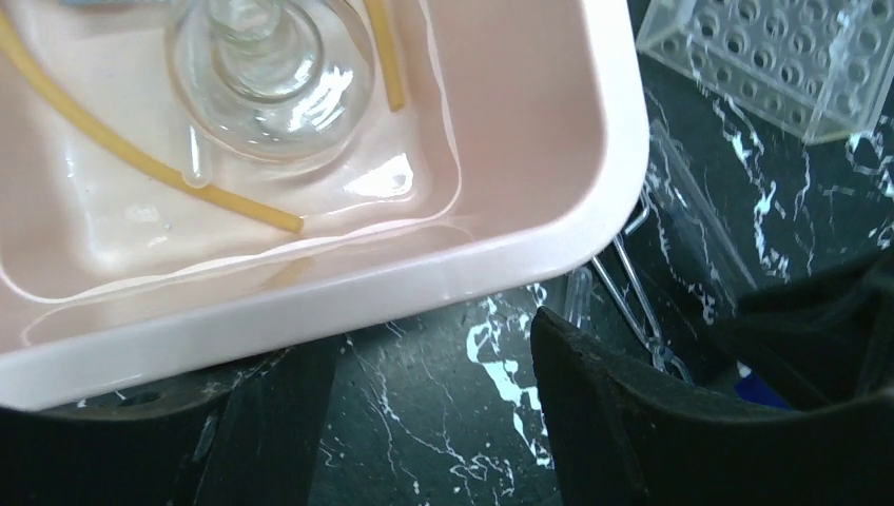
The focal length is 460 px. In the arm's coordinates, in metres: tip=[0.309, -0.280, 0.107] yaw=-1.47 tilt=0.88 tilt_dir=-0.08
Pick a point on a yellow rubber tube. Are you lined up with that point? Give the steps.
Yellow rubber tube: pixel (244, 206)
Going straight down, the gripper lands at: (399, 291)
Gap right in the image ≈ -0.074 m
Gap up in the image ≈ 0.042 m
Image right, in the arm's axes = (cos(yaw), sin(yaw)) = (cos(-1.47), sin(-1.47)) = (0.101, -0.995)
Image up, in the arm's axes = (-sin(yaw), cos(yaw)) = (0.995, 0.101)
Move = gap right × image right + gap up × image up = -0.074 × (0.101, -0.995) + 0.042 × (0.995, 0.101) = (0.034, 0.078) m
Goal = tip + move = (0.309, -0.280) + (0.034, 0.078) = (0.343, -0.202) m
Distance to move = √(0.034² + 0.078²) = 0.085 m
Lined up (within 0.02 m)? 0.085 ≥ 0.02, so no
